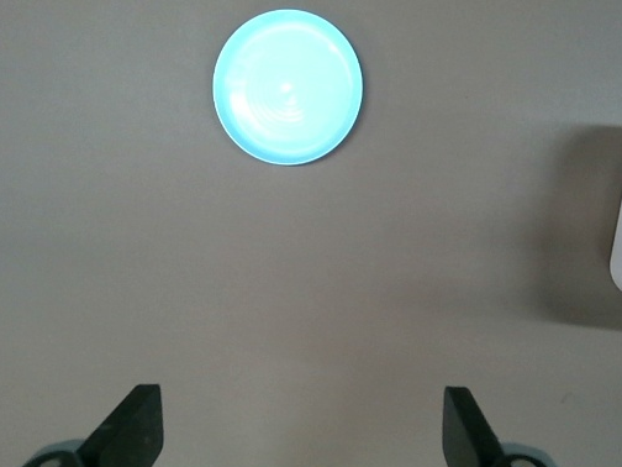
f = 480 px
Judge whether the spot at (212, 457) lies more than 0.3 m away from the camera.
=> yes
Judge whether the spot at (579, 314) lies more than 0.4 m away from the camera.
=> yes
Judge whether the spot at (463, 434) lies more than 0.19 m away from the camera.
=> no
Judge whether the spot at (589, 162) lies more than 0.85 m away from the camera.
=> no
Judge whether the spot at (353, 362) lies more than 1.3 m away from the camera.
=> no
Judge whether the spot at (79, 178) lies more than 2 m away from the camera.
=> no
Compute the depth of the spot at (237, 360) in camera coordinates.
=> around 0.672 m
